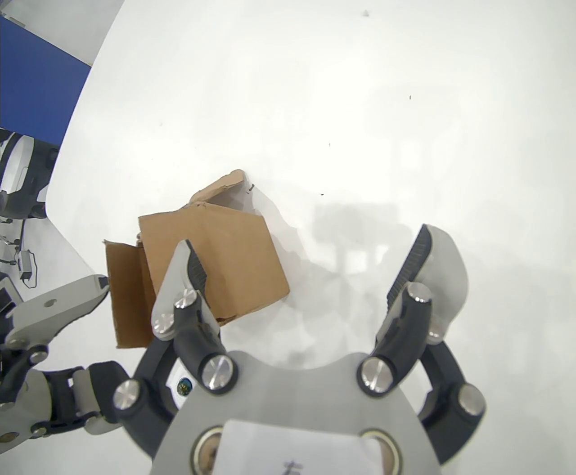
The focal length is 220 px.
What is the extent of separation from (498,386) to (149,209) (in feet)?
1.254

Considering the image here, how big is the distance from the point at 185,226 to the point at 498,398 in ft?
0.785

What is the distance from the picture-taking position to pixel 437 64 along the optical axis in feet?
0.581

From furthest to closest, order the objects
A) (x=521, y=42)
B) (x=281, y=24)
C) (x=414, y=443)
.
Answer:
(x=281, y=24) > (x=521, y=42) > (x=414, y=443)

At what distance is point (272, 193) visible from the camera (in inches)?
8.52

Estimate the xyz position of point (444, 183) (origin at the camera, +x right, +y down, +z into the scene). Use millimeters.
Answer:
(117, -33, 166)

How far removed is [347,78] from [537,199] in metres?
0.180

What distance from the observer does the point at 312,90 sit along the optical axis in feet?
0.704

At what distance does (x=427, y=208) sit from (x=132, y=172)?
36.4 cm

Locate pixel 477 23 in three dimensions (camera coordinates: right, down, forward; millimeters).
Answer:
(155, -173, 168)

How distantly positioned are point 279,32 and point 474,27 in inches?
7.43

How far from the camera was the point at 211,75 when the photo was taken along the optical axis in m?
0.267

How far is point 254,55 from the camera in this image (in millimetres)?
246

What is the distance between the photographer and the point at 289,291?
195 mm

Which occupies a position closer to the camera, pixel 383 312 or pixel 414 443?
pixel 414 443

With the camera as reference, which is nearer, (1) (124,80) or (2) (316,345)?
(2) (316,345)

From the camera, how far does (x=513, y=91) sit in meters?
0.156

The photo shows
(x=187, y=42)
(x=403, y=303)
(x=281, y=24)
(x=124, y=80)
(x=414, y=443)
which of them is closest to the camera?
(x=414, y=443)

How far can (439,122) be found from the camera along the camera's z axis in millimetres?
172

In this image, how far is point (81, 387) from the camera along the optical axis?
0.148m

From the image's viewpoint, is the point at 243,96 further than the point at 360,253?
Yes

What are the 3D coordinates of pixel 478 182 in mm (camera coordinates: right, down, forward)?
(137, -33, 158)

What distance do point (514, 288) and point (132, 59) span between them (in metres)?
0.573
